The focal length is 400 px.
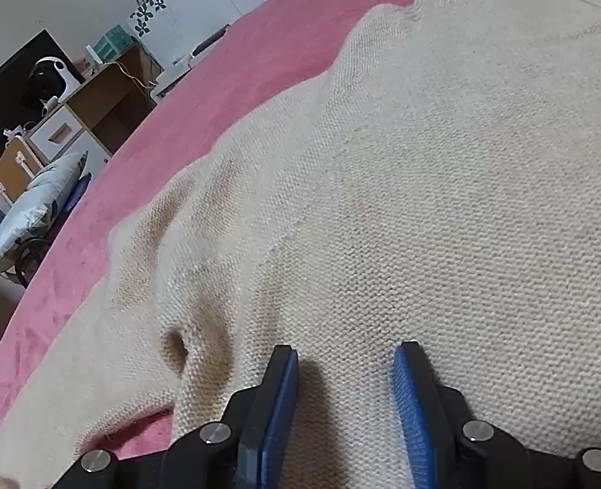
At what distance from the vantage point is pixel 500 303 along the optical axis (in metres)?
0.095

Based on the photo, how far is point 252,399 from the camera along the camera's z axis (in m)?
0.089

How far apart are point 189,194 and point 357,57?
13.4cm

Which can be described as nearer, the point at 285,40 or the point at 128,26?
the point at 285,40

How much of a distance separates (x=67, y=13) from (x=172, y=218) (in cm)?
265.5

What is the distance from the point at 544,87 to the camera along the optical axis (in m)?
0.130

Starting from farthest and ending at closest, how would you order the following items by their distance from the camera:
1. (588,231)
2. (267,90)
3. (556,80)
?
(267,90)
(556,80)
(588,231)

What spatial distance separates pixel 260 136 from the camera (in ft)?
0.745

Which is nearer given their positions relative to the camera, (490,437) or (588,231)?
(490,437)

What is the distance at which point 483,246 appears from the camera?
10.8 cm

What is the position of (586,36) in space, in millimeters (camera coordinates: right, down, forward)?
(128, -98, 132)

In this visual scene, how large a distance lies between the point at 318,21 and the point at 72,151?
1.613 metres

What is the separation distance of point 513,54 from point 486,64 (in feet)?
0.048

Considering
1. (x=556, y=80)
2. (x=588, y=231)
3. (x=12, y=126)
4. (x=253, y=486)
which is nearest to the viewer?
(x=253, y=486)

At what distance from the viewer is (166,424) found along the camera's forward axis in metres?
0.135

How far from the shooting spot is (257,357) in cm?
12.4

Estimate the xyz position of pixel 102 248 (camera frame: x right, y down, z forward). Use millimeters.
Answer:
(-176, 3, 326)

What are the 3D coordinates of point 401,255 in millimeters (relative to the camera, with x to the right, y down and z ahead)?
(31, 3, 123)

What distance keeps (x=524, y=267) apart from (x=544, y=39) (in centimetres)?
13.1

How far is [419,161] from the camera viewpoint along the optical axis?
0.472ft

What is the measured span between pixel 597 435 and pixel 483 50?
0.180 metres

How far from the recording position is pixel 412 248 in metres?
0.122

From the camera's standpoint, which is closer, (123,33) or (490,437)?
(490,437)
